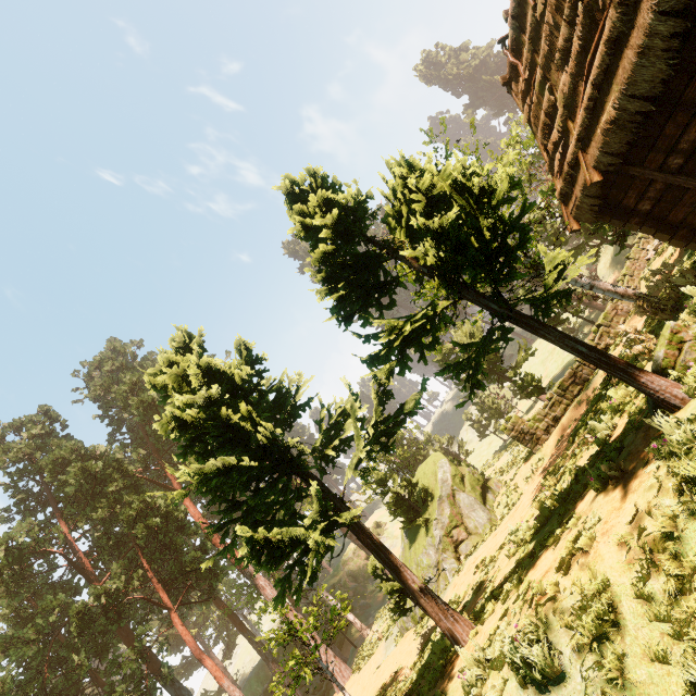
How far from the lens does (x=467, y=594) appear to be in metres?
12.6

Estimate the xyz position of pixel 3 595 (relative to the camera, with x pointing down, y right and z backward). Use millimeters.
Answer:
(16307, -22687, -22938)

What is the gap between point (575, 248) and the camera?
27.8 m

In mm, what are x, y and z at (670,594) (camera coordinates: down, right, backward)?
(2327, 3046, -3287)

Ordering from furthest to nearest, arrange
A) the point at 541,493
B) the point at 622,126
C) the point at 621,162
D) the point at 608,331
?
1. the point at 608,331
2. the point at 541,493
3. the point at 621,162
4. the point at 622,126

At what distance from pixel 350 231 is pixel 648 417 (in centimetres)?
646

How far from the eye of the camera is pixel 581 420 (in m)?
13.8

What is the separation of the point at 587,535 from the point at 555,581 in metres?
0.79

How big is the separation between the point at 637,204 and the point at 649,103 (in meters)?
3.32

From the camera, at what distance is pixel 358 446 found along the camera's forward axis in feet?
26.3

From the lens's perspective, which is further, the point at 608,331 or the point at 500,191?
the point at 608,331

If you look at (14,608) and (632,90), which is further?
(14,608)

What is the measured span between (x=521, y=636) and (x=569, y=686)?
25.7 inches

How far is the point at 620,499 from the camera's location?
4.71m

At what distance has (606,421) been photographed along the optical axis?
8.70m

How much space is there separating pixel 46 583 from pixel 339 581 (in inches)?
1383

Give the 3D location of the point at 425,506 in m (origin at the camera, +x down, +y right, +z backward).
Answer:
(9.63, 4.73, -21.17)

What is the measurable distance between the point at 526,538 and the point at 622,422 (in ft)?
12.8

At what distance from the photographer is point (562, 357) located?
46125 mm

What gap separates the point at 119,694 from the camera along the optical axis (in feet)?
62.2

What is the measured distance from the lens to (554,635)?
4.11 m

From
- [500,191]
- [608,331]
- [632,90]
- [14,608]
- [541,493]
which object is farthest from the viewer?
[14,608]

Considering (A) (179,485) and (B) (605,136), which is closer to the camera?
(B) (605,136)
